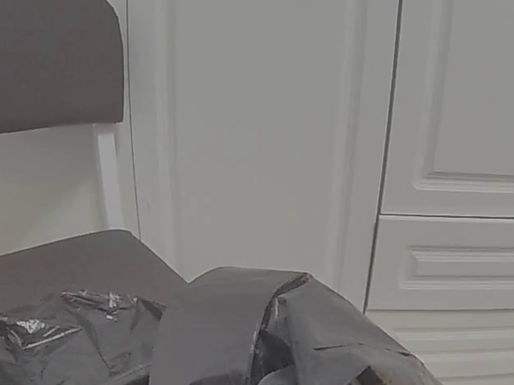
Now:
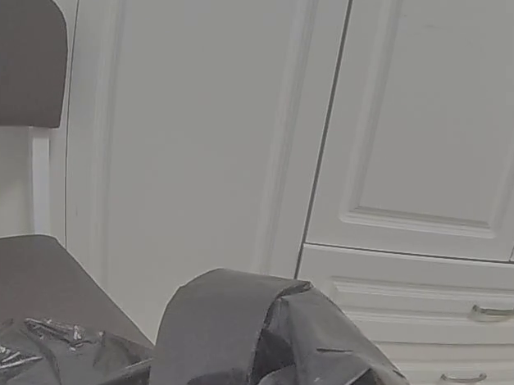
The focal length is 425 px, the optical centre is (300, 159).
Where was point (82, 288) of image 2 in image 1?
[161, 277]
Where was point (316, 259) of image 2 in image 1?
[393, 229]
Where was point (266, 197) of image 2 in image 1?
[336, 170]
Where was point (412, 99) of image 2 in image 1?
[477, 56]
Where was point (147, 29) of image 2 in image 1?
[199, 14]
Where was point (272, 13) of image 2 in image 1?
out of view
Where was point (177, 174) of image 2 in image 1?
[245, 155]
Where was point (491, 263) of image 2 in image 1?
out of view
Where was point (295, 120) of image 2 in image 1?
[359, 89]
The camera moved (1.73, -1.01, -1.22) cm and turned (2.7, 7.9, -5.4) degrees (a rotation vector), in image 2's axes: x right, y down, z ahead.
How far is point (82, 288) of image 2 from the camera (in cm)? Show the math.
In image 1: (161, 277)
Lens distortion: too large to triangulate
Depth ≈ 47.0 cm
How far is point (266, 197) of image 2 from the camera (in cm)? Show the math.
In image 1: (336, 170)
Lens distortion: small
Corrected for the turn = (336, 170) rotated by (-2.7, -7.9, 5.4) degrees = (275, 191)
Disparity in x = 275 - 266 = 9 px, too small to triangulate
Depth ≈ 67.0 cm
